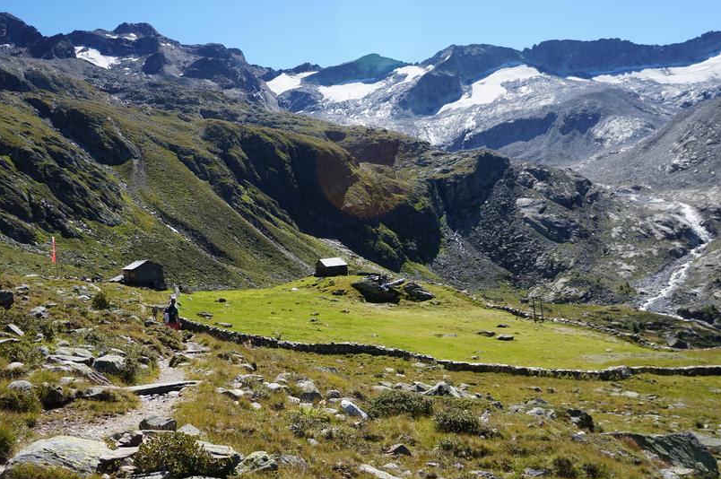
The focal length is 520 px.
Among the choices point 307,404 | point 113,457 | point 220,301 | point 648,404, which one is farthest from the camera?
point 220,301

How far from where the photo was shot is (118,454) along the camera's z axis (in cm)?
1203

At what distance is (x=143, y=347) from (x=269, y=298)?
45.5m

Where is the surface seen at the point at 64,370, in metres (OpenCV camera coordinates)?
(-10.10, 4.47, 17.41)

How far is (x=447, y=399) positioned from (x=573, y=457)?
682 cm

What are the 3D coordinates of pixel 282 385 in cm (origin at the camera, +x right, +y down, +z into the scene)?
(-339, 641, 2241)

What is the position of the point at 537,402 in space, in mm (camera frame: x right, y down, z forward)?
(10573, 9769, 30693)

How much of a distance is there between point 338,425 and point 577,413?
1430 centimetres

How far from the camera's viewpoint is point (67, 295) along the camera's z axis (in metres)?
35.7

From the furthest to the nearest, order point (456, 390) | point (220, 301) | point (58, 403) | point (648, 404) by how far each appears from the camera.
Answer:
point (220, 301)
point (648, 404)
point (456, 390)
point (58, 403)

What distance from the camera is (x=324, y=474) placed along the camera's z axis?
13.2 metres

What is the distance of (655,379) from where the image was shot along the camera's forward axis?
45154 millimetres

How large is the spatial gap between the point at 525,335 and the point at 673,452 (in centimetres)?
4212

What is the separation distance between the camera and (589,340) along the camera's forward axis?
214 feet

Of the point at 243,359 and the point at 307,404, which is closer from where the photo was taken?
the point at 307,404

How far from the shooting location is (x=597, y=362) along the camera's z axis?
4970 cm

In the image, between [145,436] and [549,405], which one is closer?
[145,436]

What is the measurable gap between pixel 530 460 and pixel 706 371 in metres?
43.8

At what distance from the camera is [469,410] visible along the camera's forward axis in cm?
2114

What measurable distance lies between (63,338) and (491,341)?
44.2 m

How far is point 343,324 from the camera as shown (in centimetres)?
5629

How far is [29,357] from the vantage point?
17.9m
